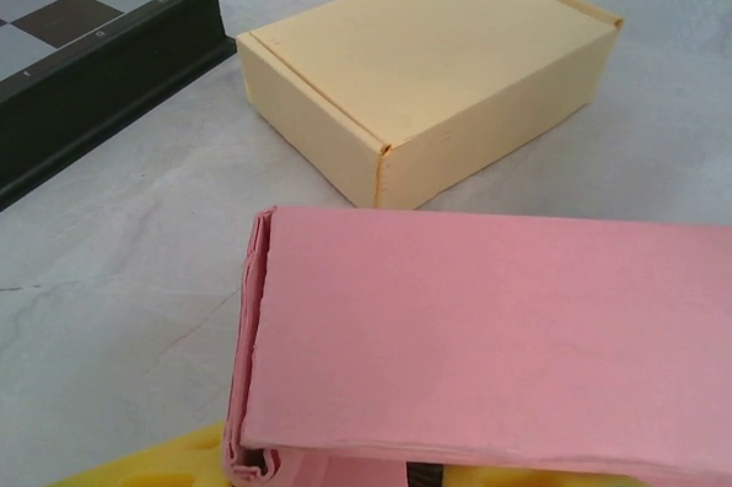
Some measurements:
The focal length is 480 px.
How far do you have to raise or lower the gripper, in its own frame, to point straight at the chessboard @ [42, 36]? Roughly is fine.
=> up: 69 mm
The pale yellow box @ [408, 82] — depth? Roughly is fine.
=> 199 mm
Alignment to the paper box @ [490, 340], two components please: lateral and vertical. Roughly is fine.
=> right: 21 mm and up: 33 mm
